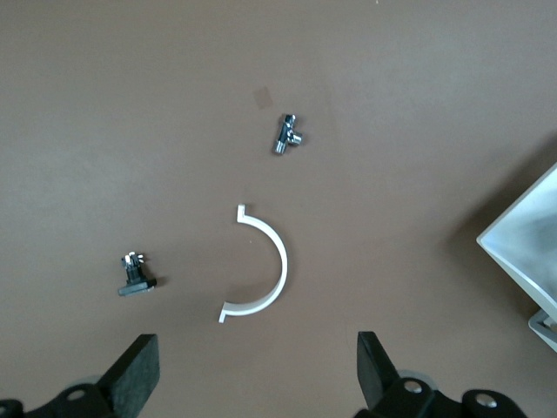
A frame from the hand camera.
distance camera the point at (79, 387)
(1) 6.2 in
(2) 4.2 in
2
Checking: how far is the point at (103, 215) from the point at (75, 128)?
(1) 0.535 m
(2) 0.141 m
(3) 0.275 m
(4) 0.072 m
2
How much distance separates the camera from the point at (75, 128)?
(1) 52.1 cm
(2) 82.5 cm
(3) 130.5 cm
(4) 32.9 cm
1
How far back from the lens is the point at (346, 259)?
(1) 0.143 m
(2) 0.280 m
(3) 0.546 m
3
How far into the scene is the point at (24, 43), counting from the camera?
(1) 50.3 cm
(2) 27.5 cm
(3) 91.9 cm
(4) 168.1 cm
1
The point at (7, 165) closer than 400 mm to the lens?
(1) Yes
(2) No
2
